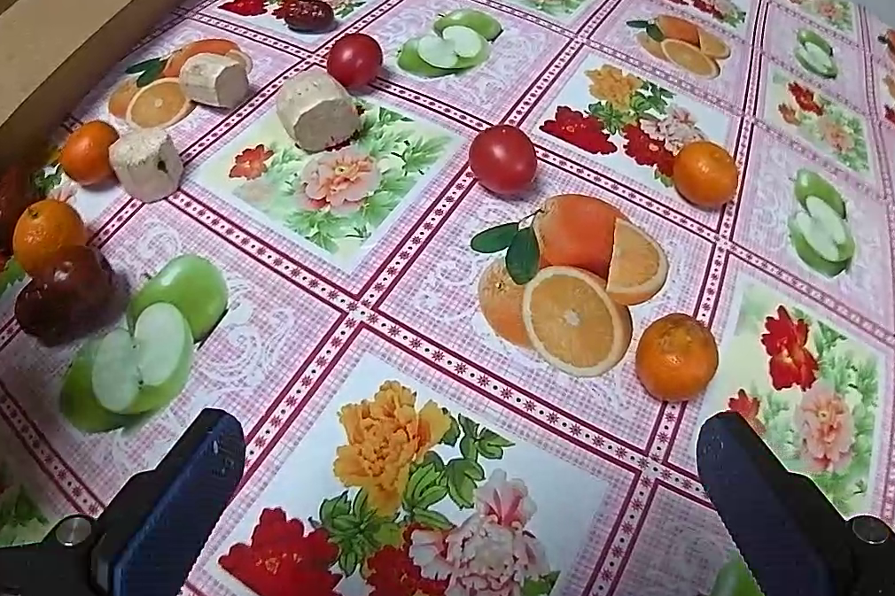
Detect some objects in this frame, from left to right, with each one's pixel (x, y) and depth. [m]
orange tangerine: [46, 227], 0.179 m
white tofu chunk: [146, 163], 0.211 m
orange tangerine: [162, 103], 0.268 m
white tofu chunk: [210, 80], 0.244 m
white tofu chunk: [318, 114], 0.235 m
red tomato: [354, 59], 0.264 m
orange tangerine: [500, 299], 0.212 m
red tomato: [503, 159], 0.229 m
orange tangerine: [570, 318], 0.209 m
orange tangerine: [572, 229], 0.234 m
orange tangerine: [638, 268], 0.225 m
orange tangerine: [677, 355], 0.178 m
orange tangerine: [704, 173], 0.237 m

